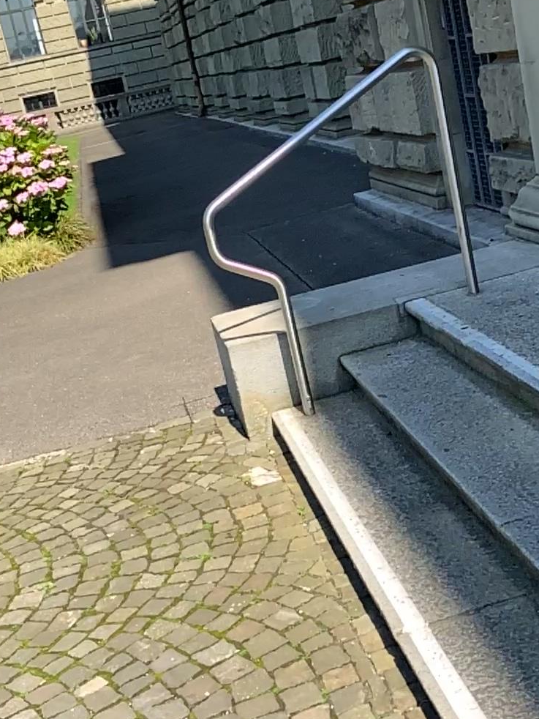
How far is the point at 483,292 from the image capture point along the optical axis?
177 inches

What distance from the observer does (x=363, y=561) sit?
10.8 ft

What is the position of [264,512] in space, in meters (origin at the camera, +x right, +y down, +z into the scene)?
(-0.02, 0.52, 3.94)

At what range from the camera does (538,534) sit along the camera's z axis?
2.83 meters

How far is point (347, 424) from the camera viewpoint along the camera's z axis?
167 inches

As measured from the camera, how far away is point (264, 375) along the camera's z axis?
4.73m

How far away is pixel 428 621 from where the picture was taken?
2.79 meters

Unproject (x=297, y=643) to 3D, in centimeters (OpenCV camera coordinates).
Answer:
(7, 75, 306)

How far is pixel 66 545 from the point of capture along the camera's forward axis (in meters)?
4.07

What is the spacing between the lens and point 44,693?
10.2ft

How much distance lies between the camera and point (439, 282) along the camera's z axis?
16.1ft
